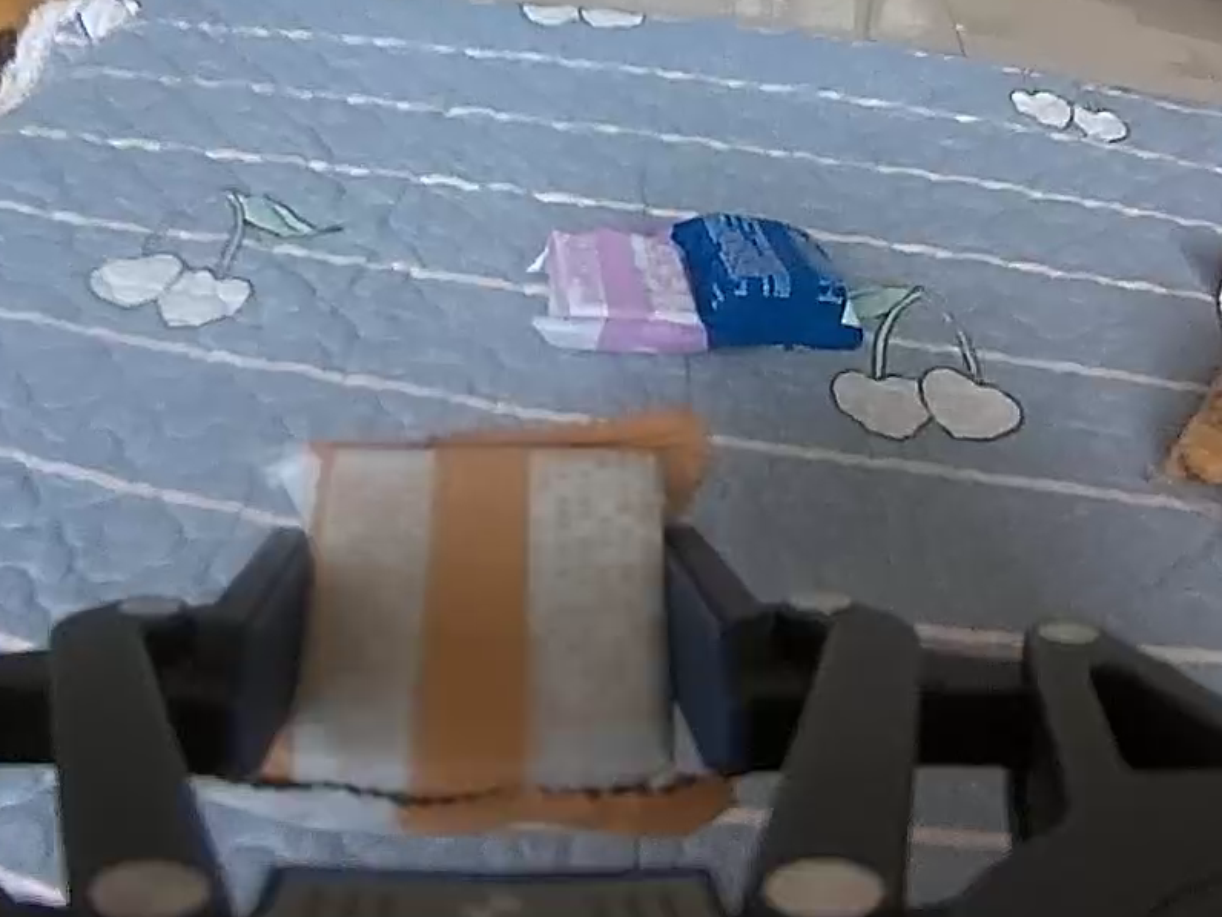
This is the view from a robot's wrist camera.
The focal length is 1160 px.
Prompt: For a 7.2cm opening, is the purple packet at (620,295) narrow enough?
Response: yes

Prompt: Along the viewing direction, how far away is the purple packet at (620,295) (cm)? Number only.
Response: 37.3

Prompt: quick check: the blue packet at (766,280) or the blue quilt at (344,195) closer to cam?
Response: blue packet

